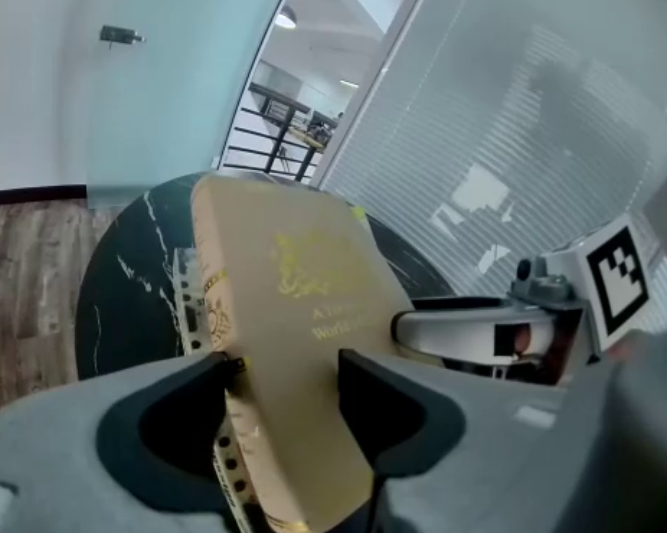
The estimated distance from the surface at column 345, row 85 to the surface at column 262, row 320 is 327 cm.
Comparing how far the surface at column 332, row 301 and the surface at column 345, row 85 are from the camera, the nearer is the surface at column 332, row 301.
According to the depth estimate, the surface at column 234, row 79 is 99 cm from the camera.
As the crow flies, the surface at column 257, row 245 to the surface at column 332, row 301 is 5 cm.
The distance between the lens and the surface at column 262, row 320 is 10 cm.
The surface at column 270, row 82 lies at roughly 214 cm from the camera.
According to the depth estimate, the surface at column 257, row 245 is 11 cm from the camera.
